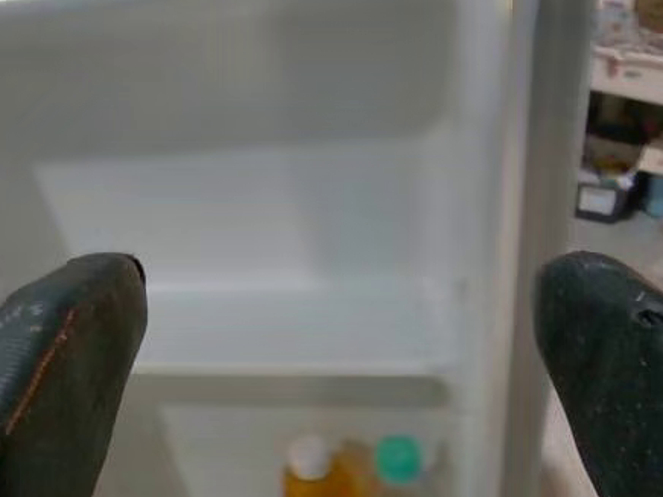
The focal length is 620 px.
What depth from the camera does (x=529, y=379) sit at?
0.33 m

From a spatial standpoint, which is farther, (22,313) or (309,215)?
(309,215)

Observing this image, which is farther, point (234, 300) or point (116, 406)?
point (234, 300)

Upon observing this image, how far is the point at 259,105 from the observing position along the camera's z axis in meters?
0.32

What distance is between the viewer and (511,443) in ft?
1.19

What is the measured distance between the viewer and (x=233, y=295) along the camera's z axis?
15.63 inches

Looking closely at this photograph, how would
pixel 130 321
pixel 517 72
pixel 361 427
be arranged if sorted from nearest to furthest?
pixel 130 321
pixel 517 72
pixel 361 427

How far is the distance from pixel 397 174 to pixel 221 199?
0.344 ft

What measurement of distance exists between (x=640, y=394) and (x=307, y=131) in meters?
0.27

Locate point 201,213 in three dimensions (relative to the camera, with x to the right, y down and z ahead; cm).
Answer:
(-7.8, -2.1, 37.0)

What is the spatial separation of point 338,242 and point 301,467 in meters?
0.21

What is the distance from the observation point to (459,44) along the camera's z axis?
0.26 m

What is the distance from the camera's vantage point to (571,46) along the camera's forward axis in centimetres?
23.3

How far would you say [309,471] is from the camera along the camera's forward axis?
1.580ft

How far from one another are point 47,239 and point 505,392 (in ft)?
0.97

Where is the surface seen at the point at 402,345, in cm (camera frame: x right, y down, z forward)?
(4.0, 5.5, 35.4)

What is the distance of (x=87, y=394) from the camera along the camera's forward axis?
0.07 m
